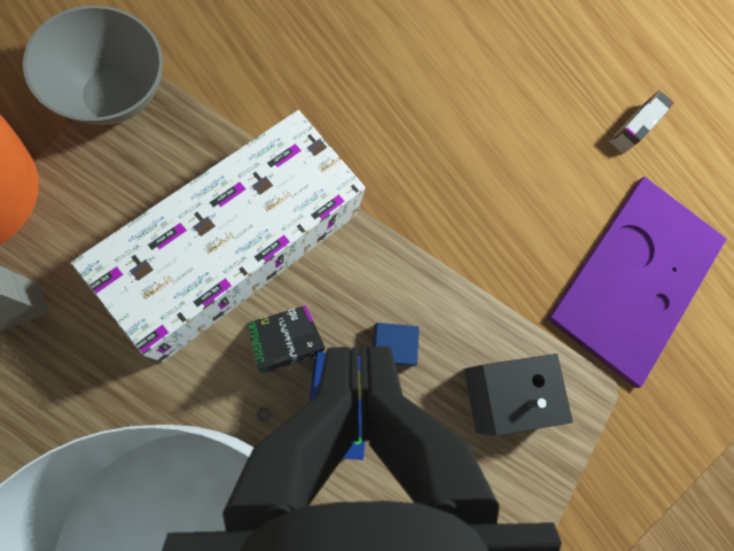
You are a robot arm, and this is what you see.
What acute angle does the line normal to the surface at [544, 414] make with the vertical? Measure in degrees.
0°.
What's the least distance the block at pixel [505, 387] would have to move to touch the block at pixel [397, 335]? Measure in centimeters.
4.4 centimetres.
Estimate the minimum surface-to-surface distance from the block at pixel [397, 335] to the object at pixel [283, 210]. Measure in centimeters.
8.5 centimetres.
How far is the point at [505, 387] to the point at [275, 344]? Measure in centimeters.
17.8 centimetres.
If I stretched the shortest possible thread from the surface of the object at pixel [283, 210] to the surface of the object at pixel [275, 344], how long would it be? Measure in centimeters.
1.6 centimetres.
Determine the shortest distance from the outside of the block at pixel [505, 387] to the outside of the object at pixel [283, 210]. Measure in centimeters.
16.2 centimetres.
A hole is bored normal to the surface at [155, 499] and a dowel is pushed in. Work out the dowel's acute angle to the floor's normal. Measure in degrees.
0°.
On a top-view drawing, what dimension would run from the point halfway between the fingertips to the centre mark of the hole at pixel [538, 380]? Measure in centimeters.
16.7 centimetres.
